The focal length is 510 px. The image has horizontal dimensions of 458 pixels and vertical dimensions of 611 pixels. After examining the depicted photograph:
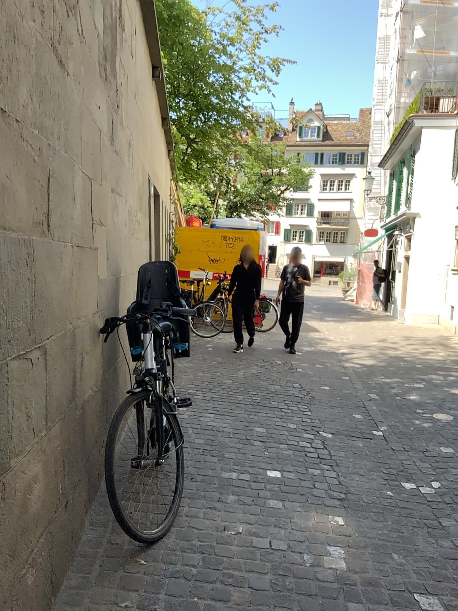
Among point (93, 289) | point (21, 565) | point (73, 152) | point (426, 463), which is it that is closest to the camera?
point (21, 565)

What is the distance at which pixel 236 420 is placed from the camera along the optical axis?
443 cm

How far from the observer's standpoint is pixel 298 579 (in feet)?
7.20

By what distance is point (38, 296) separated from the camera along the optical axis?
1.73m

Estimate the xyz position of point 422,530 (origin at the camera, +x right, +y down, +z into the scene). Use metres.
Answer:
(1.05, 1.23, 2.78)

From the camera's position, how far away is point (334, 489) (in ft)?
10.4

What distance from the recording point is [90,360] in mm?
2613

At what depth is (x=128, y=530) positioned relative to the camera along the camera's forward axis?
2236 millimetres

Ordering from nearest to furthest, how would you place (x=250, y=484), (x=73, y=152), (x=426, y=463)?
(x=73, y=152), (x=250, y=484), (x=426, y=463)

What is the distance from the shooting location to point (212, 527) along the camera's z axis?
257 cm

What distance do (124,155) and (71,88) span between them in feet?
6.19

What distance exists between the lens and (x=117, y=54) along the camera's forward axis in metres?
3.67

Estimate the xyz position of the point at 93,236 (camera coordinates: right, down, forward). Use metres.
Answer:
(-0.73, -0.36, 2.71)

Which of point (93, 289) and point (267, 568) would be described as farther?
point (93, 289)

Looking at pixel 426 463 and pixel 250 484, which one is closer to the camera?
pixel 250 484

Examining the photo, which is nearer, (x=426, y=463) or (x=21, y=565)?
(x=21, y=565)

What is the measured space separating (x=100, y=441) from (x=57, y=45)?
1980 millimetres

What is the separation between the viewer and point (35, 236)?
1701mm

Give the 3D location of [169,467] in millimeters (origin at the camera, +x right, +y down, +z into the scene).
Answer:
(-381, 1030, 3205)

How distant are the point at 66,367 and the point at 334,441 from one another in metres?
2.62

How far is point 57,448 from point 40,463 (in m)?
0.20

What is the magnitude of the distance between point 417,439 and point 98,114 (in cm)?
347

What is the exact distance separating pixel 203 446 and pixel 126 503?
1107 mm
